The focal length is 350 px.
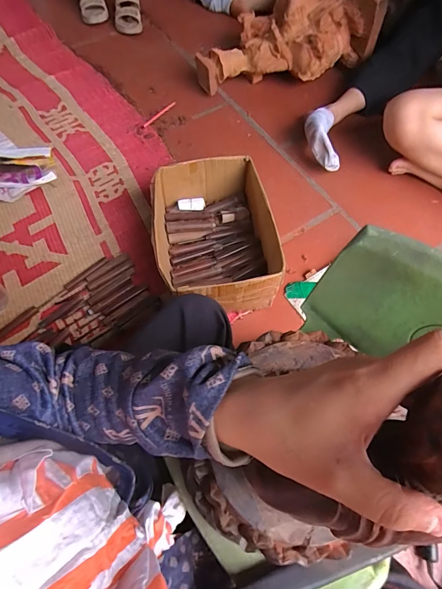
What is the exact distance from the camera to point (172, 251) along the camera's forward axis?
2.735 ft

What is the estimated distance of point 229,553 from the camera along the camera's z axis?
397 mm

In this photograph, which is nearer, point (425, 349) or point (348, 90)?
point (425, 349)

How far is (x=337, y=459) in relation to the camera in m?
0.165

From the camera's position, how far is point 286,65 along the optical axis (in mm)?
1069

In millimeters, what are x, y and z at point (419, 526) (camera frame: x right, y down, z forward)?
(91, 107, 155)

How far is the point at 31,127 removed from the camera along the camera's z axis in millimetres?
1034

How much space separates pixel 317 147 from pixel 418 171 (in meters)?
0.277

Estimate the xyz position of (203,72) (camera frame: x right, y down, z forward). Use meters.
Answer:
(-0.050, -0.639, 1.050)

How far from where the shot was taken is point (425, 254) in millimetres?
319

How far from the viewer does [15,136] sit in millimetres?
1027

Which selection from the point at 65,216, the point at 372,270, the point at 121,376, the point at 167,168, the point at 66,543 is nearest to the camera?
the point at 66,543

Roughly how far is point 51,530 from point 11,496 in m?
0.031

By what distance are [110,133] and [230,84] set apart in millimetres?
390

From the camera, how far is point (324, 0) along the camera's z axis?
1055 mm

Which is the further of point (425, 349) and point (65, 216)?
point (65, 216)

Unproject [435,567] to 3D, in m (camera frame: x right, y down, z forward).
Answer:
(0.376, 0.478, 0.588)

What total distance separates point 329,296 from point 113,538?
316 millimetres

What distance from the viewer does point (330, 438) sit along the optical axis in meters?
0.166

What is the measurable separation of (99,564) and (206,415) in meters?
0.137

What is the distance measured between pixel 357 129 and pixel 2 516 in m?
1.225

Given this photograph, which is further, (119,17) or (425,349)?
(119,17)

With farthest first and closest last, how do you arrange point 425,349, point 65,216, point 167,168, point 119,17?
point 119,17 > point 65,216 > point 167,168 > point 425,349
